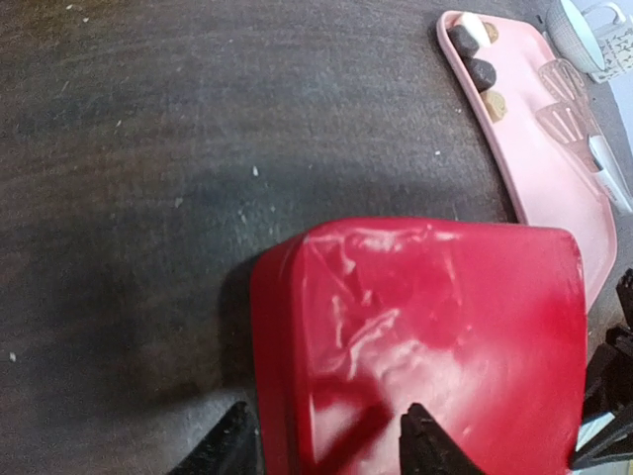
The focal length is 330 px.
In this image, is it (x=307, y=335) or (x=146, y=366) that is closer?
(x=307, y=335)

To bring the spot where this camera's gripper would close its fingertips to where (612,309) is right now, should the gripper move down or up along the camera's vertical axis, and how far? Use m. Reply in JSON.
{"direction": "down", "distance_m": 0.030}

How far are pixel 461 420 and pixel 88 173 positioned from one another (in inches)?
7.47

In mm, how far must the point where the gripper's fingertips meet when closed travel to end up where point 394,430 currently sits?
23

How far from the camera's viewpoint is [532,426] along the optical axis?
5.16 inches

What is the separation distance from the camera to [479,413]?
0.116 metres

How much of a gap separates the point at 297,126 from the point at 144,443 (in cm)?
17.5

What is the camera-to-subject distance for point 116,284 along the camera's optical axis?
125 mm

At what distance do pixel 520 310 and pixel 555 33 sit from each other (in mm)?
378

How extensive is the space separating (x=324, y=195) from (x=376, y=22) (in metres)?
0.140

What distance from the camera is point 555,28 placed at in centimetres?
27.5

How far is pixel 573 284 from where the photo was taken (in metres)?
0.151

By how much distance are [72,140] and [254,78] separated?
97 millimetres

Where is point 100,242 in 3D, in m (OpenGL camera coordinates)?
(-0.098, 0.002, -0.123)

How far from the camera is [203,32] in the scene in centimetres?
14.8

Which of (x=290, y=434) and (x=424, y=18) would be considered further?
(x=424, y=18)

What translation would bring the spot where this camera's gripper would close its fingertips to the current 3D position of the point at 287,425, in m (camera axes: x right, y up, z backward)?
(-0.013, 0.000, 0.003)

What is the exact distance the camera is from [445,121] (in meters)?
0.212

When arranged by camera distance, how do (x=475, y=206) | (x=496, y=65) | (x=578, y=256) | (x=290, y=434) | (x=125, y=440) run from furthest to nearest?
(x=496, y=65) > (x=475, y=206) > (x=578, y=256) > (x=125, y=440) > (x=290, y=434)

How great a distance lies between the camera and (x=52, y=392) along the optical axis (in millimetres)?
106

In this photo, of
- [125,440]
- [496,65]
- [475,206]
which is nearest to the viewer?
[125,440]

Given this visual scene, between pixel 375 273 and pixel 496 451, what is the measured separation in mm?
108

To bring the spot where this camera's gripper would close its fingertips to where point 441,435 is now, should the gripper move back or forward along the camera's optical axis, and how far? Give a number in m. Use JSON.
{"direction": "back", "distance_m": 0.022}

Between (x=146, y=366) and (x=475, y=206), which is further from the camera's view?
(x=475, y=206)

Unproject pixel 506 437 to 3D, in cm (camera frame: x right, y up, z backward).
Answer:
(8.5, -8.9, -12.3)

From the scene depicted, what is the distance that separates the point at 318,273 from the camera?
9.4cm

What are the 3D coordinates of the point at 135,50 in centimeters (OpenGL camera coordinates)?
(-9.7, 10.1, -13.2)
